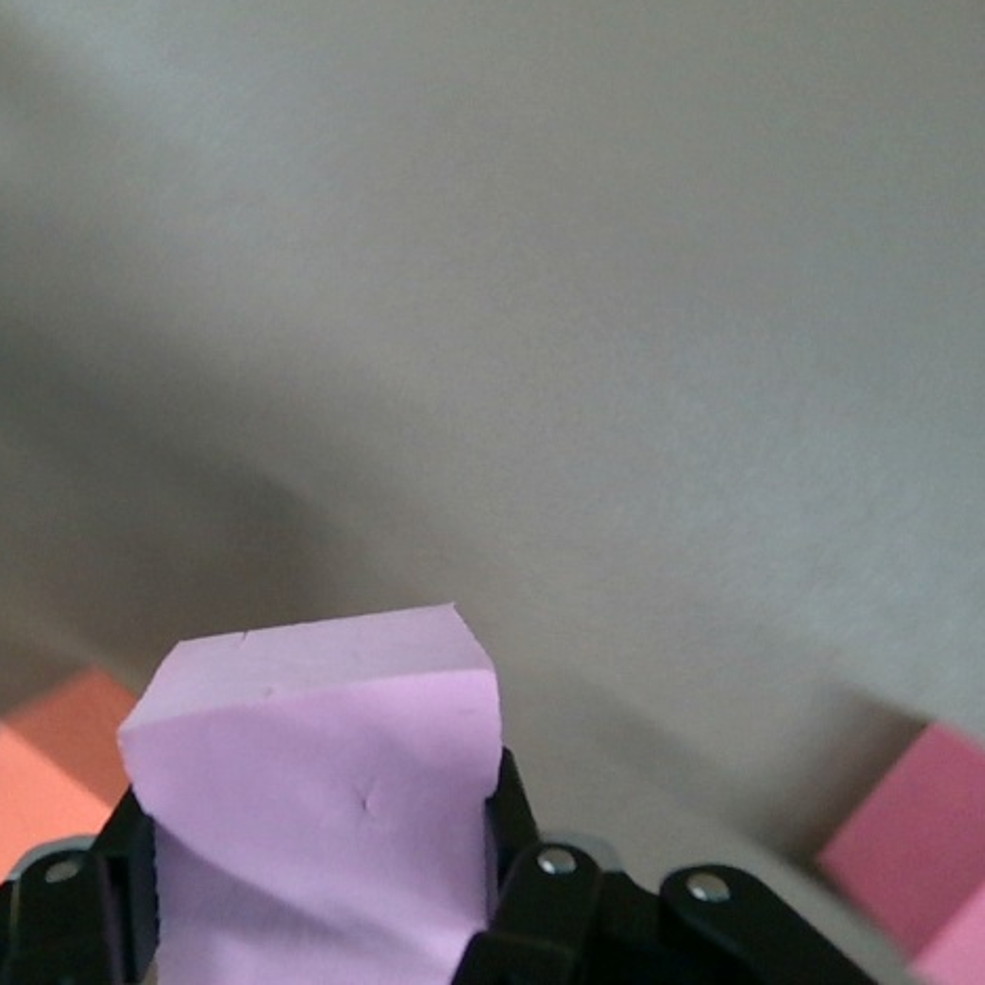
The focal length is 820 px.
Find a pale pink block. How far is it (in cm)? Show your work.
Position in the image: (311, 763)
Endpoints: (158, 832), (493, 787)
Span in the image = sqrt((493 - 158)**2 + (832 - 787)**2) = 338 px
Real span ~ 5.3 cm
Distance from the camera = focal length * real span / span in the image = 820 * 5.3 / 338 = 12.9 cm
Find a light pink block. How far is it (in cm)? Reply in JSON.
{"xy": [948, 832], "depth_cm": 23.3}
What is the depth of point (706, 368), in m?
0.265
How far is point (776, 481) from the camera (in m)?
0.264
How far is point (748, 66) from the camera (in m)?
0.259
